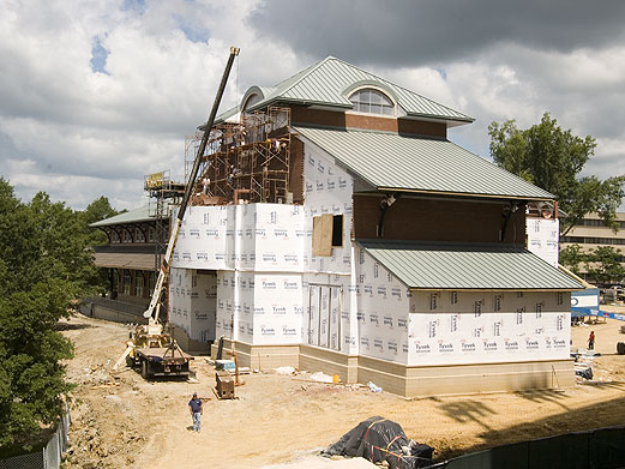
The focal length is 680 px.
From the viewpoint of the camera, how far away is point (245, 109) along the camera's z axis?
1681 inches

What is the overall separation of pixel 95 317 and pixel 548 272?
49.5 m

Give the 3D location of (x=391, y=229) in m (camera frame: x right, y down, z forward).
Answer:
(3.92, -0.24, 33.89)

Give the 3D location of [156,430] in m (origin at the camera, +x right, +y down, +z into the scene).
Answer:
(-5.90, 7.40, 25.67)

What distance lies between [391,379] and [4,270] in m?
16.5

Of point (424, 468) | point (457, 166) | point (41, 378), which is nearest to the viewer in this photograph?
point (424, 468)

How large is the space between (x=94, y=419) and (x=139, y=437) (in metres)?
3.91

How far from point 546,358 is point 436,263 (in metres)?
6.97

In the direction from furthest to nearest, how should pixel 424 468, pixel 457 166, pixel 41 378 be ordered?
pixel 457 166, pixel 41 378, pixel 424 468

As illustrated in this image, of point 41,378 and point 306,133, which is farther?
point 306,133

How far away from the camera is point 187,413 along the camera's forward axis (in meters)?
27.9

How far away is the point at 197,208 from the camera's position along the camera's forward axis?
40.4 metres

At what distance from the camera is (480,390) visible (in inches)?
1211

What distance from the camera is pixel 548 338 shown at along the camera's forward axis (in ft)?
108

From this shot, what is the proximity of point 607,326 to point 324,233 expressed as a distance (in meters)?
38.8

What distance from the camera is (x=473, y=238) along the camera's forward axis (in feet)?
118

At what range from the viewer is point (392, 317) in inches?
1207

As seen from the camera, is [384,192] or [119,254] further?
[119,254]

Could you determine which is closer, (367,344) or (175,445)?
(175,445)

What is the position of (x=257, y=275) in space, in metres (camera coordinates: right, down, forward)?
(-2.96, 2.19, 36.56)

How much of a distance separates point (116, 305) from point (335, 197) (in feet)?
124

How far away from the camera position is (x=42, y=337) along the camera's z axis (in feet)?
71.8

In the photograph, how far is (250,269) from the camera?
37019mm
